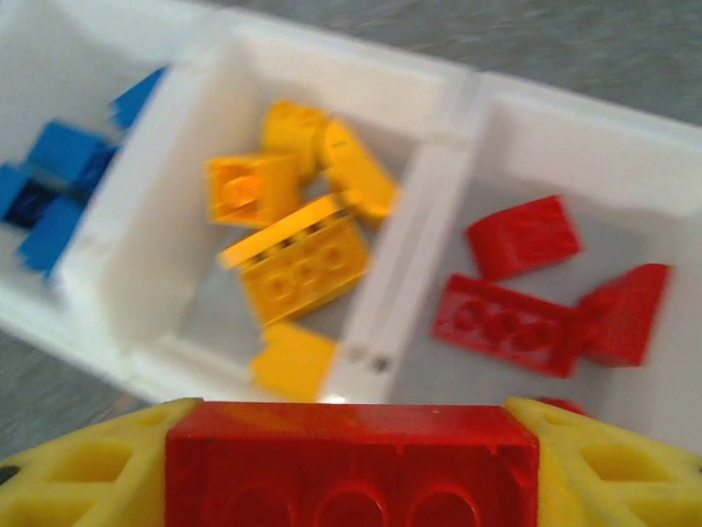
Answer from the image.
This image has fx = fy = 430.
Question: If the arm carries something sideways from the small red studded plastic brick near column 528, row 236 to the longer red lego near column 247, row 466, which direction does it move across the picture, right or left?
[A] right [B] left
Answer: [B]

Question: To make the longer red lego near column 247, row 466 as far from the camera as the small red studded plastic brick near column 528, row 236, which way would the longer red lego near column 247, row 466 need to move, away from the camera or toward the camera?
[A] toward the camera [B] away from the camera
Answer: [B]

Question: Of the longer red lego near column 247, row 466 and the small red studded plastic brick near column 528, row 236, is the small red studded plastic brick near column 528, row 236 the one that isn't nearer the camera?
[A] yes [B] no
Answer: [A]

Question: With a dark bar growing down from the image's top, would the small red studded plastic brick near column 528, row 236 stay uncovered longer than the longer red lego near column 247, row 466?
[A] no [B] yes
Answer: [A]

Question: To push the small red studded plastic brick near column 528, row 236 off the nearer of the photo's left and right edges, which side of it do I poke, right or left?
[A] right [B] left
Answer: [B]

Question: If I poke the long white three-compartment plastic tray near column 139, row 307 on its left side, will it slide toward the centre of the photo?
[A] yes [B] no
Answer: [A]

